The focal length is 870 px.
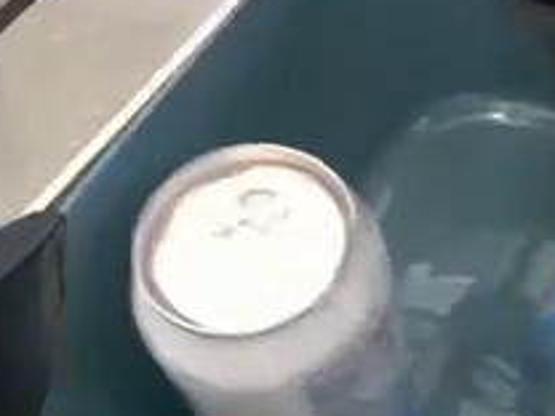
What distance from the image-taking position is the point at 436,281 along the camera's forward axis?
33.6 centimetres

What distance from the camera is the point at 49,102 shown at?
1.710 metres

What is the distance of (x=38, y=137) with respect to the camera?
1.655 metres

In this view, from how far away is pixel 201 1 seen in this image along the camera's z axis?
5.910 feet

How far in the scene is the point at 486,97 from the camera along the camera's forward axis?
370mm

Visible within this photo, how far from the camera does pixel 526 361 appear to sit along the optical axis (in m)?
0.311

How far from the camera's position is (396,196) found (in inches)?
14.21

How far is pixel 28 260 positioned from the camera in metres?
0.090

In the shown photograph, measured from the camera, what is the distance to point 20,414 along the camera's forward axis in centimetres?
9.2
